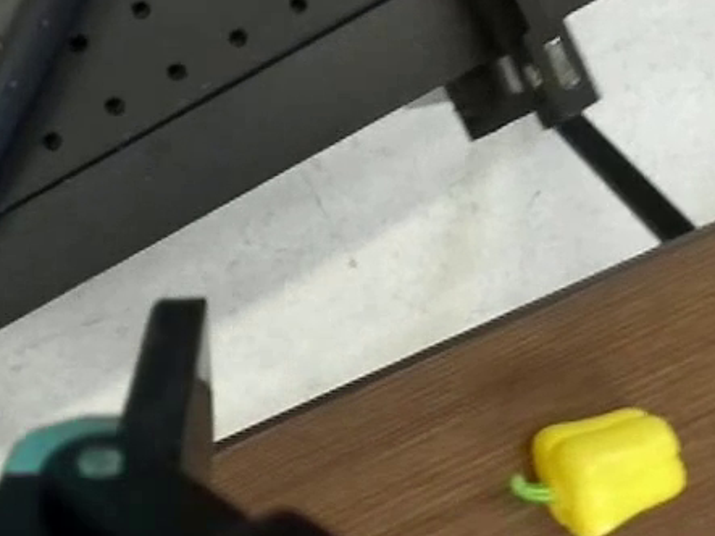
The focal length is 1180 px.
the yellow pepper @ (609, 469) range from camera: 19.7 in.
viewer distance to pixel (577, 199): 49.0 in.
pixel (672, 58) camera range: 49.3 in.
the yellow pepper @ (609, 469) distance from pixel (672, 58): 33.1 in.
pixel (514, 213) depth from viewpoint: 48.6 in.
camera distance pixel (617, 510) minus pixel (359, 96): 2.7 in.
